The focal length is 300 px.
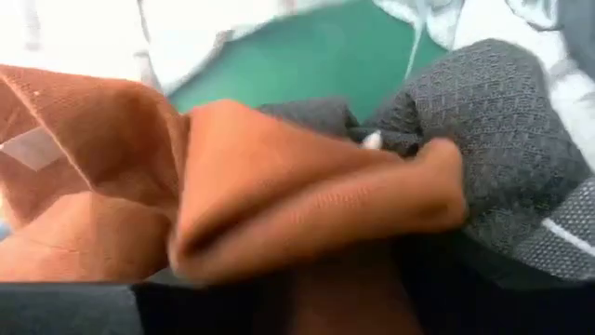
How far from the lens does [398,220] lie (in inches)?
2.74

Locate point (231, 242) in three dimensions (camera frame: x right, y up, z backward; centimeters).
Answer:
(-1.5, -1.6, -6.5)

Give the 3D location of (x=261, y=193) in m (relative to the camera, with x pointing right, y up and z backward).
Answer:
(-0.008, -0.005, -0.066)

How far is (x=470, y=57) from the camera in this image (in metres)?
0.10

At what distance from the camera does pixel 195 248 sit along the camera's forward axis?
0.07 meters

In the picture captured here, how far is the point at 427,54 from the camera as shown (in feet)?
0.59

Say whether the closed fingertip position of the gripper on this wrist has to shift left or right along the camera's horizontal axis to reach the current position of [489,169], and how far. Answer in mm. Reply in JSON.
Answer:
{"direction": "right", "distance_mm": 44}

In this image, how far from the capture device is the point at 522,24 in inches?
6.43

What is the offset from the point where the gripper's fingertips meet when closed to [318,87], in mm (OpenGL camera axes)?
(1, 69, -72)

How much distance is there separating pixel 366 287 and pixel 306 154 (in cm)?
4.1

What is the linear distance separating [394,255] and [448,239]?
0.060 feet

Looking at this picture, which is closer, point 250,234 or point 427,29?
point 250,234

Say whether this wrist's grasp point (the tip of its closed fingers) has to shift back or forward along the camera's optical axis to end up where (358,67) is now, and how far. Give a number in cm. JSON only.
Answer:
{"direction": "forward", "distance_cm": 7.2}

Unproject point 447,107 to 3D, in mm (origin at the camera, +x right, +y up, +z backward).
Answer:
(46, 20, -93)

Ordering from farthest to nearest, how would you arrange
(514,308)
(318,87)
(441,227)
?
(318,87) > (441,227) > (514,308)

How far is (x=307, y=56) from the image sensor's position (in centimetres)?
18.6

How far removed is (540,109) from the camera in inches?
3.27

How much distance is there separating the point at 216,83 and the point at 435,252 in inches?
6.25

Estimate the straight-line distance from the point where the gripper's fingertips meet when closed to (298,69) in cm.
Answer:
11.1

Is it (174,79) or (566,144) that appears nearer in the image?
(566,144)

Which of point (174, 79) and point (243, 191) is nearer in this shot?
point (243, 191)

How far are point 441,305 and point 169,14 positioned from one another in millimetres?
201

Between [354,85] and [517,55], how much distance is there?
9.7 centimetres

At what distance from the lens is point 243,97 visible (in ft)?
0.60

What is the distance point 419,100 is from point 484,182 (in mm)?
32

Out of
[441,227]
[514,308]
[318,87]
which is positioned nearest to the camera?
[514,308]

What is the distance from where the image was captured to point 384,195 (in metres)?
0.07
